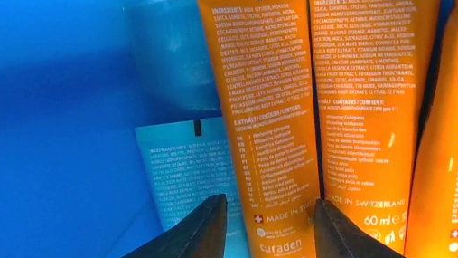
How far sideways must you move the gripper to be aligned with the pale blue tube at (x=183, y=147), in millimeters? 32 mm left, more or less.
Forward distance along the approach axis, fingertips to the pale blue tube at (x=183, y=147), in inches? 0.7 in from the fingertips.
